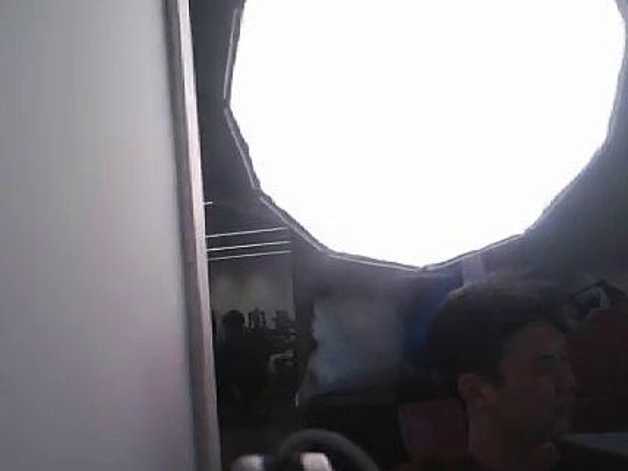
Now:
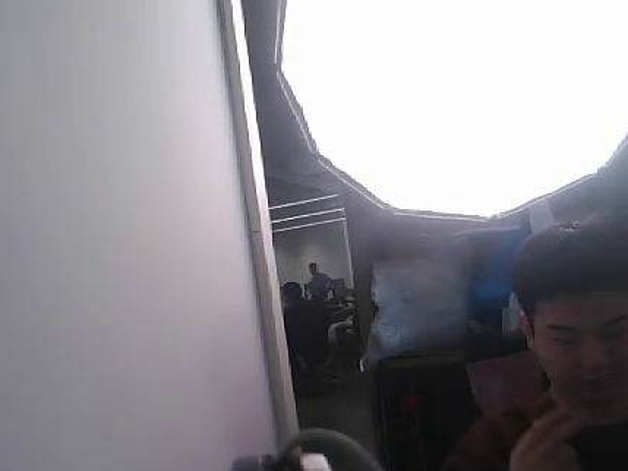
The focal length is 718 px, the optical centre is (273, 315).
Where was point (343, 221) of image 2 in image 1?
[288, 254]
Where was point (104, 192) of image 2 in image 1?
[31, 214]
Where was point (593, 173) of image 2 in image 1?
[521, 233]
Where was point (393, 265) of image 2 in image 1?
[334, 303]
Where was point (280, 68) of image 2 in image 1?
[228, 105]
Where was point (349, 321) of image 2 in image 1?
[289, 353]
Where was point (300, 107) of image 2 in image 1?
[246, 145]
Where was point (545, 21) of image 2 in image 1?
[484, 86]
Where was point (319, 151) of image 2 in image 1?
[261, 188]
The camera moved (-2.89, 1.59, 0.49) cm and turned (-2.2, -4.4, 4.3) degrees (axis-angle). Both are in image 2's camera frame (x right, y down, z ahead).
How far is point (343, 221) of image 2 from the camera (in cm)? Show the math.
In image 1: (288, 254)
Lens distortion: small
Without the rotation = (288, 254) rotated by (2.2, 4.4, -4.3) degrees = (338, 223)
Disparity in x = 338 − 343 = -5 px, too small to triangulate
Depth ≈ 403.2 cm
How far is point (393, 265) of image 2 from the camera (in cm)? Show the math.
In image 1: (334, 303)
Lens distortion: small
Without the rotation = (334, 303) rotated by (2.2, 4.4, -4.3) degrees = (388, 268)
Disparity in x = 388 − 393 = -5 px, too small to triangulate
Depth ≈ 405.4 cm
